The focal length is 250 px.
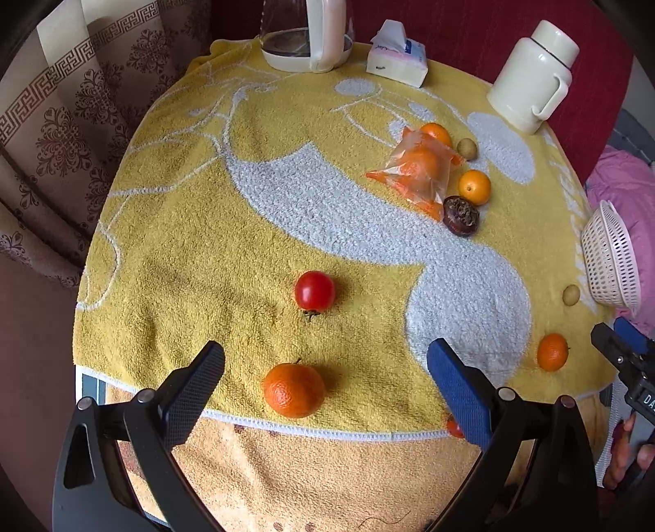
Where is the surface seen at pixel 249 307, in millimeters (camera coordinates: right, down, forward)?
(-57, 28, 184)

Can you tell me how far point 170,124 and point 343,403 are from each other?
364 millimetres

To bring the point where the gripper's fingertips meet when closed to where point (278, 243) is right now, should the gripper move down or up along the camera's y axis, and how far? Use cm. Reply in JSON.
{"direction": "up", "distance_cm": 5.7}

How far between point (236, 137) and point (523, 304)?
0.355m

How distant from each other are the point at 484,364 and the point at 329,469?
0.155 m

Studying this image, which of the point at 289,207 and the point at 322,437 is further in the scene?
the point at 289,207

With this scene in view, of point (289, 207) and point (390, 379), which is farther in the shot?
point (289, 207)

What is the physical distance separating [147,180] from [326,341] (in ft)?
0.820

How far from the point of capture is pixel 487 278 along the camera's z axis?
20.8 centimetres

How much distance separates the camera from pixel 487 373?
175mm

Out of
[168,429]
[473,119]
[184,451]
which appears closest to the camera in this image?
[168,429]

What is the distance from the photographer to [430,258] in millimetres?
210

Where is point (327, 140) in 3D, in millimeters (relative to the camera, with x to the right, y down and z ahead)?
(3, -139, 247)

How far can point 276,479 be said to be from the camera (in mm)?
139

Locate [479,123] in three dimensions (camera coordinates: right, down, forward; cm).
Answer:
(24.1, -22.8, 28.8)

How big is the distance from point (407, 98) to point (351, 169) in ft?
0.583

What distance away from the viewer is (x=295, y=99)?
0.266 meters

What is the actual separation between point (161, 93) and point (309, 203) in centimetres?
63.4

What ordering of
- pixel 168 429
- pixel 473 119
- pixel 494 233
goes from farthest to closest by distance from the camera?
pixel 473 119 → pixel 494 233 → pixel 168 429

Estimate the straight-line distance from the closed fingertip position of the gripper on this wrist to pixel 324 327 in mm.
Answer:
53

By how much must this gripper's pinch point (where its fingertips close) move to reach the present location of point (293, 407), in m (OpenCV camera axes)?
(-0.018, 0.047, 0.003)

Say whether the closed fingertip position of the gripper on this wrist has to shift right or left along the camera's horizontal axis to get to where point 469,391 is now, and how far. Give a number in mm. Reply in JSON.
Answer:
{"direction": "right", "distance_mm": 53}

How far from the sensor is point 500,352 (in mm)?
183

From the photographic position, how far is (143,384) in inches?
5.83

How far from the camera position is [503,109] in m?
0.307

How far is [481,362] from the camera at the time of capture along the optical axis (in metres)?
0.178

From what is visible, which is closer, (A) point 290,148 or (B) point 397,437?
(B) point 397,437
